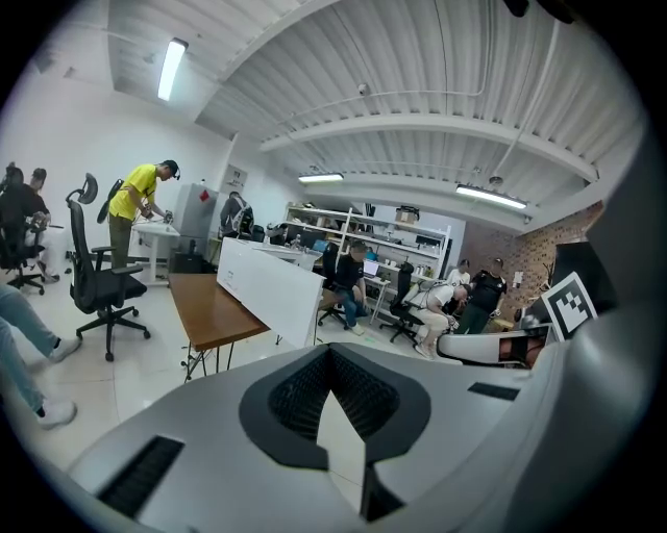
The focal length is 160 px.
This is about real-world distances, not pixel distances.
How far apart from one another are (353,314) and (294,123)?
3.181 metres

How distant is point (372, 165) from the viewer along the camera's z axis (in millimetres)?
2874

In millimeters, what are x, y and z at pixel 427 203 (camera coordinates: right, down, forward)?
(2123, -1330, 3008)

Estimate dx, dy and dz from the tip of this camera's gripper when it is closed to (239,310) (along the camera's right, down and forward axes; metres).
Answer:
(-0.383, 0.138, 0.464)

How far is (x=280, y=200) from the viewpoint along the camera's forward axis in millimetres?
4047

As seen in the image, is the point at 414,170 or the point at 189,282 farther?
the point at 414,170

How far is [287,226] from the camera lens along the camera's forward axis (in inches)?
100.31

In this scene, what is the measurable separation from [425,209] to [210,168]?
463.6cm

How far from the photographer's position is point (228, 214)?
2.078 meters

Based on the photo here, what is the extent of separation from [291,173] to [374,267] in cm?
356.6

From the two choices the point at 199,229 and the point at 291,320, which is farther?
the point at 199,229

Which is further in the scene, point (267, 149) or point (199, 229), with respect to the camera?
point (267, 149)

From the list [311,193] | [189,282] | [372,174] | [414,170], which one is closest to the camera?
[189,282]

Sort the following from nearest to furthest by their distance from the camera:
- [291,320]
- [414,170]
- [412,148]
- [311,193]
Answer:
[291,320] < [412,148] < [414,170] < [311,193]

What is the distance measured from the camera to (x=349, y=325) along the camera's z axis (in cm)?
212.2

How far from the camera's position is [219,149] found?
2318 mm

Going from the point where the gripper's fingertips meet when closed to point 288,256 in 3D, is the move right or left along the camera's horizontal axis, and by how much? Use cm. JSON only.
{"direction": "left", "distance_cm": 23.6}

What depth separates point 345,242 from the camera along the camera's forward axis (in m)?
3.462

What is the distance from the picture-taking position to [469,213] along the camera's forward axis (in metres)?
2.578

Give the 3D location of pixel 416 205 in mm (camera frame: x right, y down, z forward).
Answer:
(1941, -1333, 3202)

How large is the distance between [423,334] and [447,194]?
287.3 centimetres

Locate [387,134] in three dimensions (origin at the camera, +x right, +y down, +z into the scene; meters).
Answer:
(0.846, -1.956, 1.902)

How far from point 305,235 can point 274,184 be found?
172.1cm

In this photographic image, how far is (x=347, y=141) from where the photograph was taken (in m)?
2.328

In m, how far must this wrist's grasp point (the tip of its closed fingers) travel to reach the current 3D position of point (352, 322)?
2.127

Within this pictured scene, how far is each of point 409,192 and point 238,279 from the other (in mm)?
3783

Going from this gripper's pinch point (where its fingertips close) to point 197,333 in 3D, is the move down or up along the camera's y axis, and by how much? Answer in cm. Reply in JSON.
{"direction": "down", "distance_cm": 15.7}
